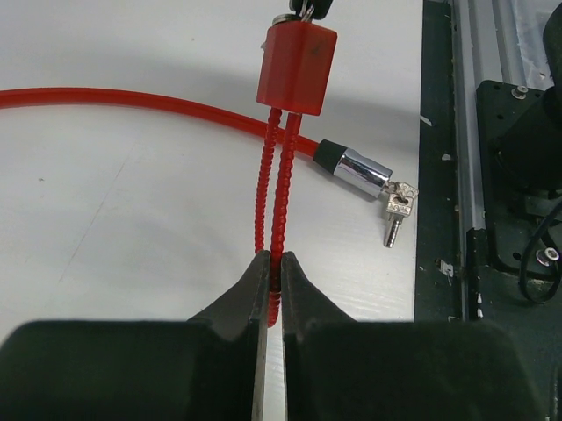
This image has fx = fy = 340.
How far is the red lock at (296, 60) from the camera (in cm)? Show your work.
True size ≈ 3.0 cm
Opposite edges: (286, 110), (305, 22)
Apparent size = √((305 − 286)² + (110 − 22)²) = 90 px
Distance = focal length × true size / apparent size = 340 × 3.0 / 90 = 11.3 cm
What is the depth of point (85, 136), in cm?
28.6
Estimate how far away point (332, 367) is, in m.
0.031
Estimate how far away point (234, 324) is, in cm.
7.4
